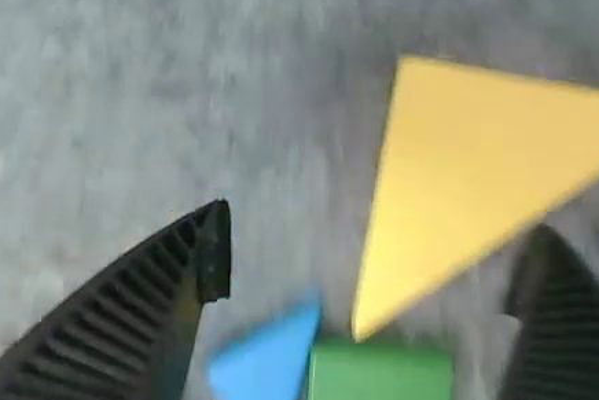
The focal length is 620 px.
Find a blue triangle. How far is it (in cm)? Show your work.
Location: (268, 377)
Edge pixels: (213, 358), (302, 382)
Span in pixels = √((302 - 213)² + (382 - 358)²) = 92 px
Actual span ≈ 2.4 cm
Depth = focal length · actual span / span in pixels = 620 · 2.4 / 92 = 16.2 cm
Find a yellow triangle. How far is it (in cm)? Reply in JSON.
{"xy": [481, 172], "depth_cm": 16.1}
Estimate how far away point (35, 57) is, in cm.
16.6
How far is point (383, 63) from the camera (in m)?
0.163
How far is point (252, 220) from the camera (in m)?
0.166
